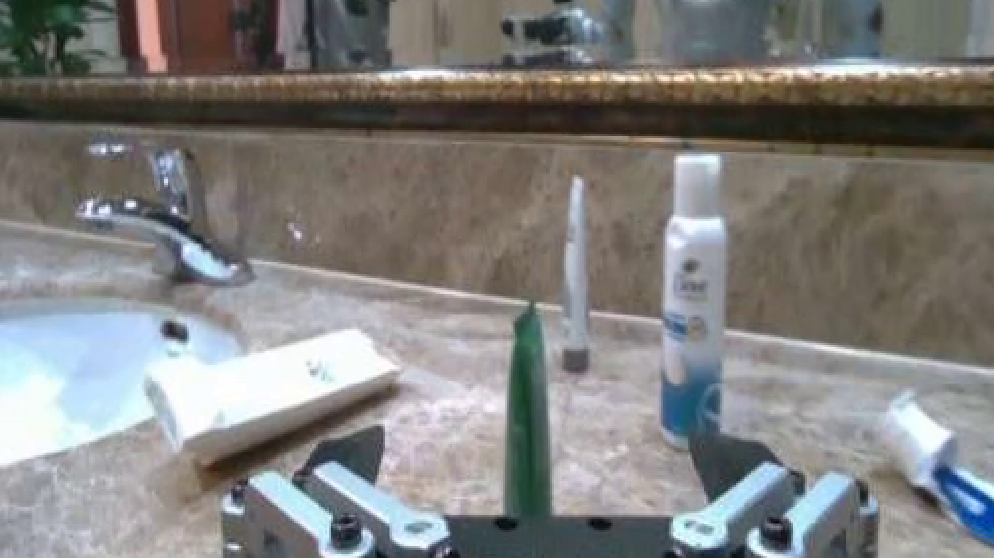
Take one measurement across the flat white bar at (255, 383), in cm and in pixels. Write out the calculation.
True size ≈ 15.8 cm
Edge pixels: (160, 424), (365, 336)
Size in the image = √((365 − 160)² + (424 − 336)²) = 223 px
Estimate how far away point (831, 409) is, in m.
0.45
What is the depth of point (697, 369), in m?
0.40
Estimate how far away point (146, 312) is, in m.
0.71
